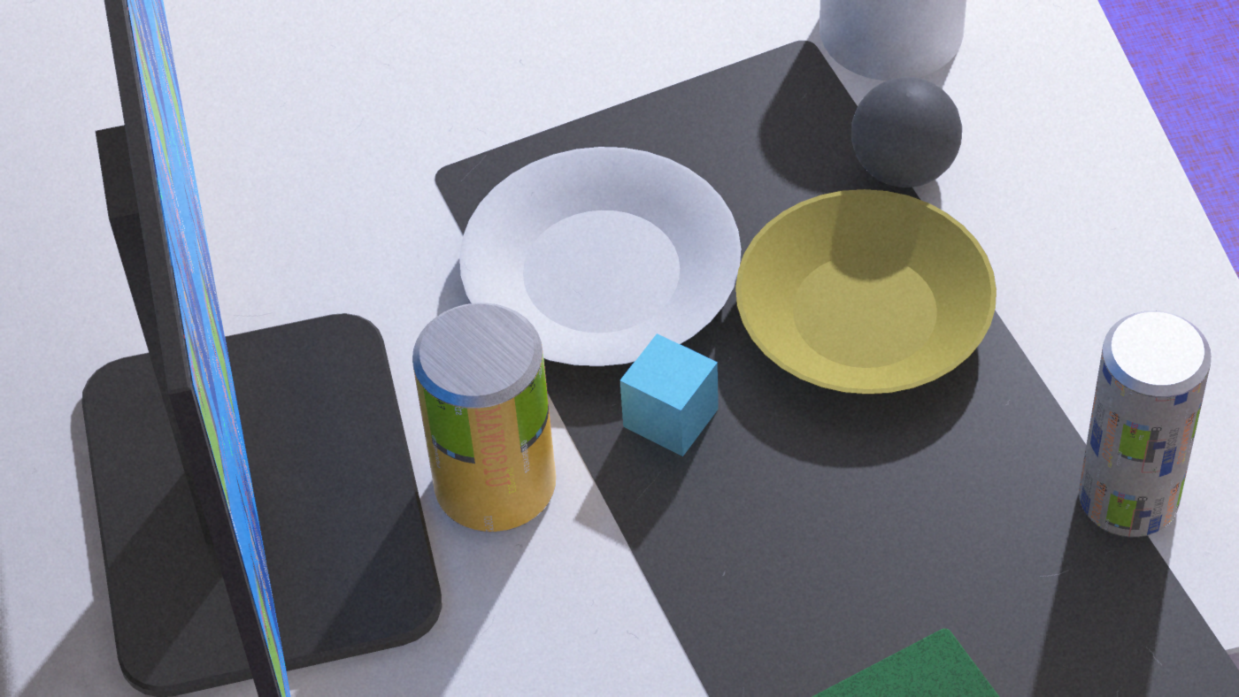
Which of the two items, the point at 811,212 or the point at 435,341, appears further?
the point at 811,212

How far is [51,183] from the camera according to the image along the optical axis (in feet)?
5.275

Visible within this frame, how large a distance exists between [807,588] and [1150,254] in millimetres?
299

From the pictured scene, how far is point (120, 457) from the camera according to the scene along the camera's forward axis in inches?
58.00

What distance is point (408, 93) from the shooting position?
5.379ft

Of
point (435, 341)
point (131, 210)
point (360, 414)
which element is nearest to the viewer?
point (131, 210)

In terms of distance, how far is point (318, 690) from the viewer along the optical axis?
139.2 centimetres

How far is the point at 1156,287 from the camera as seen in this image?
60.09 inches

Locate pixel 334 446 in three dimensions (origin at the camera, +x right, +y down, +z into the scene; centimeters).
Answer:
(-15.5, 5.3, 147.2)

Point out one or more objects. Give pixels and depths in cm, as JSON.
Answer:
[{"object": "monitor", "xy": [293, 429], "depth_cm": 148.0}, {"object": "plate", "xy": [865, 291], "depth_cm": 152.7}]

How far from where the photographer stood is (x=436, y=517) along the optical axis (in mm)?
1453

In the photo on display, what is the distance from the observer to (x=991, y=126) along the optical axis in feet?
5.262

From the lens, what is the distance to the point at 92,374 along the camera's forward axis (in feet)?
4.956

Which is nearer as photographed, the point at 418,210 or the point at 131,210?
the point at 131,210

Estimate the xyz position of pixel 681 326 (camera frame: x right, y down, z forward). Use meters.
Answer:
(0.035, -0.012, 1.503)

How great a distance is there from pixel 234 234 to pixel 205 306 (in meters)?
0.375

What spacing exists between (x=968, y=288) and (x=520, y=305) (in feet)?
0.823

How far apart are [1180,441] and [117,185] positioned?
53.9 cm
